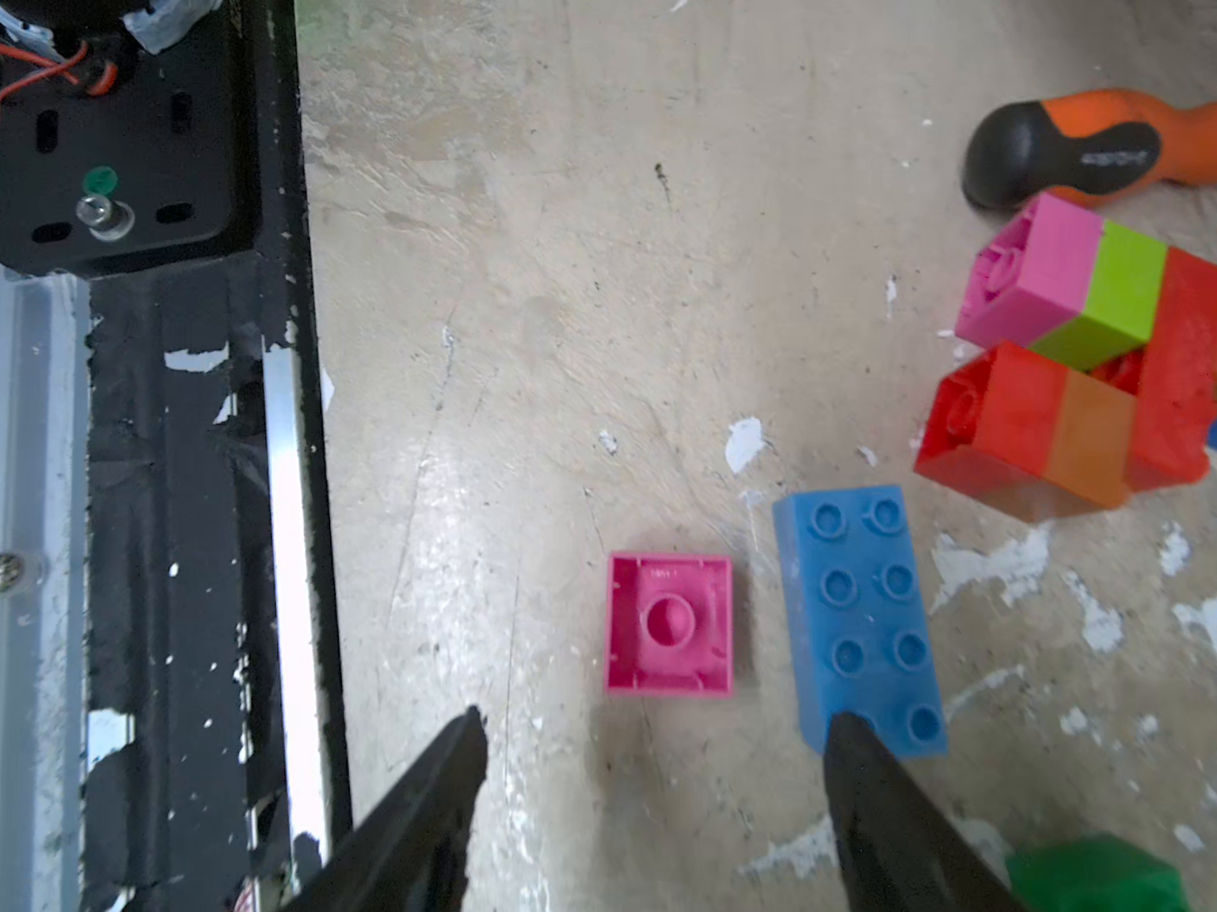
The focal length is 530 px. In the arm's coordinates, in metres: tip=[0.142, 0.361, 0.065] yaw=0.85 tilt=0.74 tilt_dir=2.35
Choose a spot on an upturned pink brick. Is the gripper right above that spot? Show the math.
Upturned pink brick: pixel (667, 627)
Where the gripper would land: (644, 707)
Offset right in the image ≈ 0.005 m
Offset up in the image ≈ 0.017 m
Image right, in the arm's axes = (cos(yaw), sin(yaw)) = (cos(0.85), sin(0.85)) = (0.660, 0.751)
Image up, in the arm's axes = (-sin(yaw), cos(yaw)) = (-0.751, 0.660)
Move = offset right · image right + offset up · image up = 0.005 · (0.660, 0.751) + 0.017 · (-0.751, 0.660) = (-0.009, 0.015) m
Target = tip + move = (0.142, 0.361) + (-0.009, 0.015) = (0.133, 0.376) m
Distance to move = √((-0.009)² + 0.015²) = 0.017 m
Lined up (within 0.02 m)? 0.017 < 0.02, so yes
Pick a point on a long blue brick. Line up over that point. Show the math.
Long blue brick: pixel (861, 618)
Where the gripper would land: (644, 707)
Offset right in the image ≈ 0.056 m
Offset up in the image ≈ 0.020 m
Image right, in the arm's axes = (cos(yaw), sin(yaw)) = (cos(0.85), sin(0.85)) = (0.660, 0.751)
Image up, in the arm's axes = (-sin(yaw), cos(yaw)) = (-0.751, 0.660)
Move = offset right · image right + offset up · image up = 0.056 · (0.660, 0.751) + 0.020 · (-0.751, 0.660) = (0.022, 0.055) m
Target = tip + move = (0.142, 0.361) + (0.022, 0.055) = (0.164, 0.416) m
Distance to move = √(0.022² + 0.055²) = 0.059 m
Lined up before moving (within 0.02 m)? 0.059 ≥ 0.02, so no
